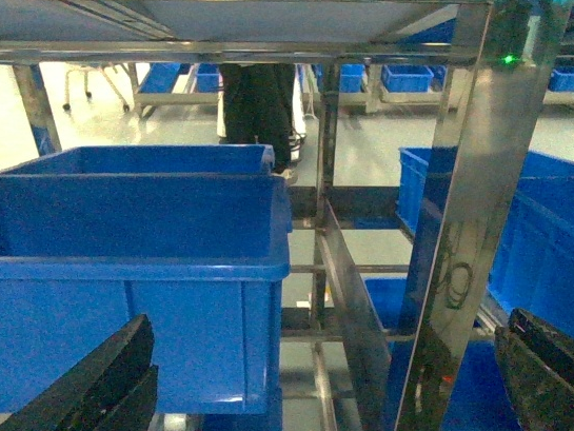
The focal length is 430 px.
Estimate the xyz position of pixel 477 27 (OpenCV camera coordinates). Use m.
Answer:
(0.089, -0.087, 0.197)

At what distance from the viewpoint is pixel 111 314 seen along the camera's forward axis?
379 millimetres

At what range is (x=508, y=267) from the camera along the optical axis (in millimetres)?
570

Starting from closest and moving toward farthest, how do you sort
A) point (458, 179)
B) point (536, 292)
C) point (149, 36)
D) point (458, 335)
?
point (458, 179), point (458, 335), point (149, 36), point (536, 292)

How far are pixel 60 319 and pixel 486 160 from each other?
0.367m

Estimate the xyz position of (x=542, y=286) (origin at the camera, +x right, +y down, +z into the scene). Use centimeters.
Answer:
(30.3, 8.4, 49.7)

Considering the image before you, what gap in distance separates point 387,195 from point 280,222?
671 mm

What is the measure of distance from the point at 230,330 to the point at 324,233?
24.01 inches

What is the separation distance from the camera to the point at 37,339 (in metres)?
0.390

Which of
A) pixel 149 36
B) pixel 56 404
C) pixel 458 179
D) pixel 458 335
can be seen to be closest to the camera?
pixel 56 404

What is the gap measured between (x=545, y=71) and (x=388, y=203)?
34.92 inches

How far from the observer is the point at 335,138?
98.6 cm

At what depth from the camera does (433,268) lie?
10.04 inches

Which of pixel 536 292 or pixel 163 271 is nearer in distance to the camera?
pixel 163 271

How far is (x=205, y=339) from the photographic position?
39.0cm

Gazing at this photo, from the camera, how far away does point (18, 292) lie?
36.9cm

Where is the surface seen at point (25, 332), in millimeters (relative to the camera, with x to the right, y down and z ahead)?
(-237, 107, 387)

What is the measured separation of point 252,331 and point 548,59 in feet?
0.999

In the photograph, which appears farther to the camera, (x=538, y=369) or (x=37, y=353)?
(x=37, y=353)

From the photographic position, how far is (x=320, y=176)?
40.76 inches

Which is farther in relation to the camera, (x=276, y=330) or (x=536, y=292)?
(x=536, y=292)

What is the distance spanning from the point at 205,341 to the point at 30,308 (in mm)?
157

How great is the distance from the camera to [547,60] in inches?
7.77
